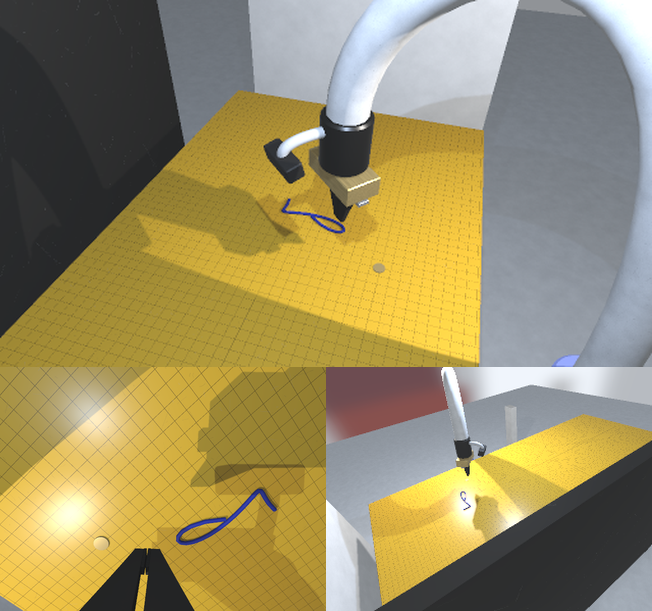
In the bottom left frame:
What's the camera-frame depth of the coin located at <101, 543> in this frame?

About 8 inches.

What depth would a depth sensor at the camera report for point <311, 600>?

Roughly 10 inches.

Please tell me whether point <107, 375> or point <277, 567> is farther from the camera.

Point <277, 567> is more distant.

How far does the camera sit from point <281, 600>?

It's 10 inches away.

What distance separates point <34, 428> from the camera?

Maybe 7 inches.

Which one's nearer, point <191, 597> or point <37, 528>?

point <37, 528>

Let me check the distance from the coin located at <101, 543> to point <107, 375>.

That's roughly 7 inches.

